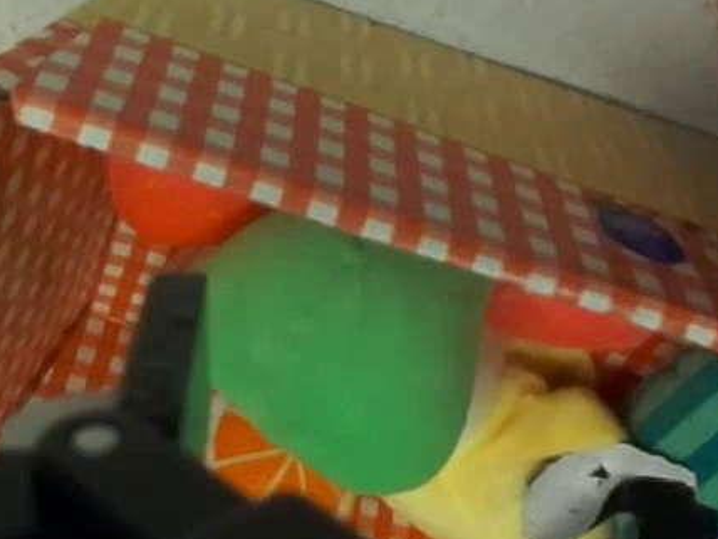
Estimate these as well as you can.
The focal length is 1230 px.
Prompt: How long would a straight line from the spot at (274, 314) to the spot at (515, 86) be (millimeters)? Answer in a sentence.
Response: The distance separating the spot at (274, 314) and the spot at (515, 86) is roughly 91 mm.

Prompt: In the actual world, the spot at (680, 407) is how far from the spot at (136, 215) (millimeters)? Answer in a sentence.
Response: The straight-line distance between the spot at (680, 407) and the spot at (136, 215) is 154 mm.

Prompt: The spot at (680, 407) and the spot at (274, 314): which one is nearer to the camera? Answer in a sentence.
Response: Comparing the spot at (680, 407) with the spot at (274, 314), the nearer to the camera is the spot at (274, 314).

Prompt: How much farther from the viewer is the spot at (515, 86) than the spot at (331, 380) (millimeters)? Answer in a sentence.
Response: Behind the spot at (331, 380), at a greater camera distance, sits the spot at (515, 86), by 44 mm.

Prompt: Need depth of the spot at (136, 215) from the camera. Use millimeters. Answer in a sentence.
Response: The distance from the camera to the spot at (136, 215) comes out to 298 mm.

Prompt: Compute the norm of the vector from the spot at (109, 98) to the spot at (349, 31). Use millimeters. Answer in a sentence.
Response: The straight-line distance between the spot at (109, 98) and the spot at (349, 31) is 91 mm.

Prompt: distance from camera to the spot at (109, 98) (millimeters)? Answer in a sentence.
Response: Measured from the camera, the spot at (109, 98) is 220 mm away.

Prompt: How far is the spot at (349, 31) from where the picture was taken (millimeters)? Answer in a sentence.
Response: The distance from the camera to the spot at (349, 31) comes out to 296 mm.

